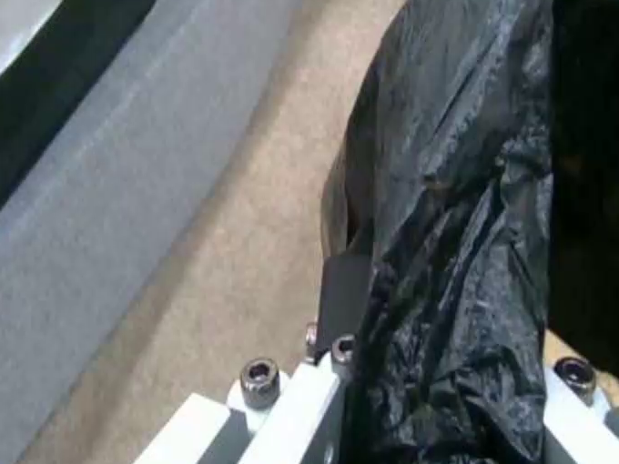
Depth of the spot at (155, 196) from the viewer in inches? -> Roughly 18.6 inches from the viewpoint.
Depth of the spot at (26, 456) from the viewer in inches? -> Roughly 18.1 inches from the viewpoint.
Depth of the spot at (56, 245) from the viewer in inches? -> Roughly 15.1 inches from the viewpoint.
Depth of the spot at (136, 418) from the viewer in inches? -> Roughly 18.3 inches from the viewpoint.
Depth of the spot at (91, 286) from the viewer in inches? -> Roughly 17.5 inches from the viewpoint.
